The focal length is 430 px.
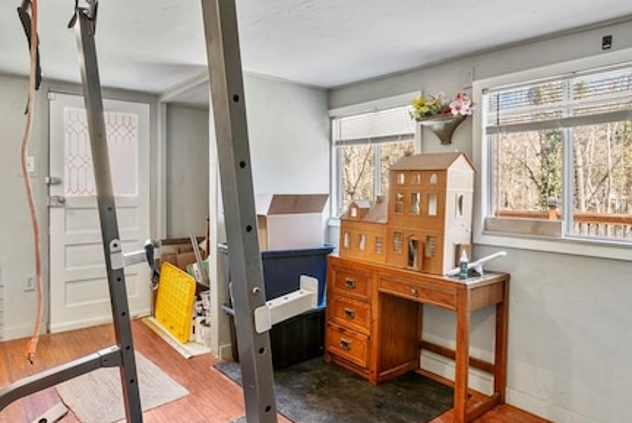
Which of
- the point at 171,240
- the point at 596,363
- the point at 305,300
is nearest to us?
the point at 305,300

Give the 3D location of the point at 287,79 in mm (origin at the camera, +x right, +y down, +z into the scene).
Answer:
(-232, -1077, 3532)

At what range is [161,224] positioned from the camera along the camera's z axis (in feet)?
14.5

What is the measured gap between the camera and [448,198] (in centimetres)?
256

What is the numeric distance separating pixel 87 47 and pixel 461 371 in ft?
7.88

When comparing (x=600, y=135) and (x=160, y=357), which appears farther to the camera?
(x=160, y=357)

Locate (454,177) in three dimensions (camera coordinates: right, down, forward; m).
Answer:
(0.83, -0.20, 2.59)

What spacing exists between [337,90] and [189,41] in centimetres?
149

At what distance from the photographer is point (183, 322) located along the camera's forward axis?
12.0ft

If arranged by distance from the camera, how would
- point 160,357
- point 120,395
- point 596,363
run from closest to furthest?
point 596,363
point 120,395
point 160,357

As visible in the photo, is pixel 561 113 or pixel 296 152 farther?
pixel 296 152

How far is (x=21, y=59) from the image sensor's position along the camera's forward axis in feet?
10.1

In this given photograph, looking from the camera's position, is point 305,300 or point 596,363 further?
point 596,363

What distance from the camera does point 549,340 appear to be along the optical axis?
2.48 meters

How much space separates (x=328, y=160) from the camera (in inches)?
153

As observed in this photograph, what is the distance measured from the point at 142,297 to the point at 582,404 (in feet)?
12.4

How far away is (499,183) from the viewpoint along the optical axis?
2757 millimetres

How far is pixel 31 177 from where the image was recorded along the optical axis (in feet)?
12.1

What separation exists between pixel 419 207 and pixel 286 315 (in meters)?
1.80

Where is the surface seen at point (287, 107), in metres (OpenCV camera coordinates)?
(-0.24, -0.86, 3.59)

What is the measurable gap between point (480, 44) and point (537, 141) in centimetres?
67

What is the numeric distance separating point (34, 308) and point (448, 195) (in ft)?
11.8

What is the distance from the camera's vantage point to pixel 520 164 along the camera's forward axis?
8.71 ft
